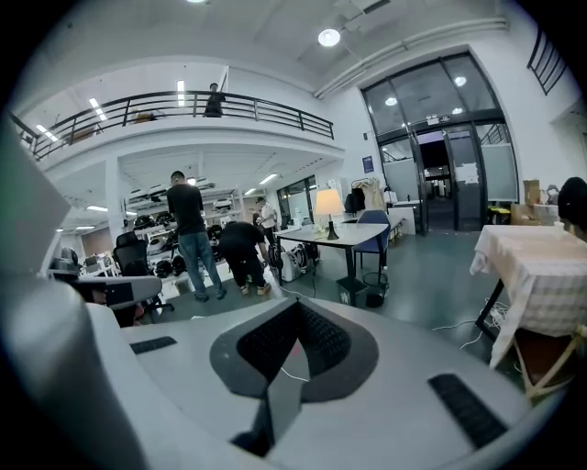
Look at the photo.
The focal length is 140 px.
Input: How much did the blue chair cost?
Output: The photo can't show its price.
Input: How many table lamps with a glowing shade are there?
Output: There is one table lamp with a glowing shade.
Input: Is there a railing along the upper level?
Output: Yes, a dark railing runs along the upper level.
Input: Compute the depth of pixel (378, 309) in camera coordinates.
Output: approx. 3.5 ft
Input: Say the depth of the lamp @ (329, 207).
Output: approx. 3.0 ft
